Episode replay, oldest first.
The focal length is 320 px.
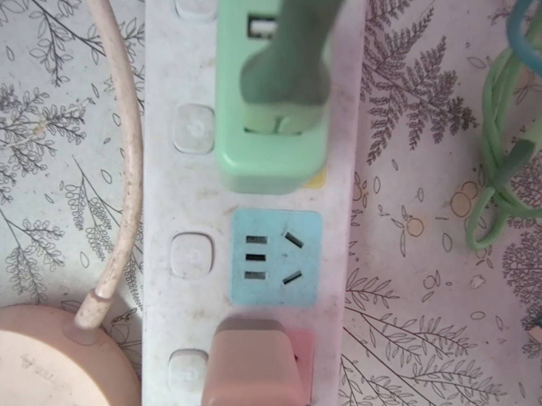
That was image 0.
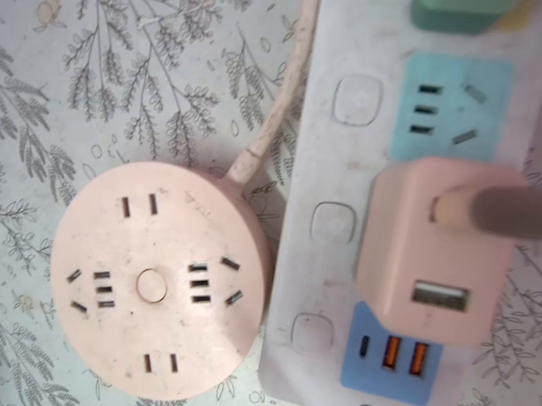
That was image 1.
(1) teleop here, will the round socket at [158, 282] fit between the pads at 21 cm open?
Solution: Yes
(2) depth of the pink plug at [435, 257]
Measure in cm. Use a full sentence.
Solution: The pink plug at [435, 257] is at a depth of 7.1 cm.
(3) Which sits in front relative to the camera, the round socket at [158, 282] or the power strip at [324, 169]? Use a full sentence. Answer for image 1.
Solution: Of the round socket at [158, 282] and the power strip at [324, 169], the lower depth value goes to the power strip.
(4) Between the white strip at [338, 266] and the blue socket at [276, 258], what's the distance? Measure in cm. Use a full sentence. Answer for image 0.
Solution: The Euclidean distance from the white strip at [338, 266] to the blue socket at [276, 258] measures 2.4 cm.
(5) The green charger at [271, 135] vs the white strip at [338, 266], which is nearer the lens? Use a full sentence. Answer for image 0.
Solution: Looking at the green charger at [271, 135] and the white strip at [338, 266], the camera sits closer to the green charger.
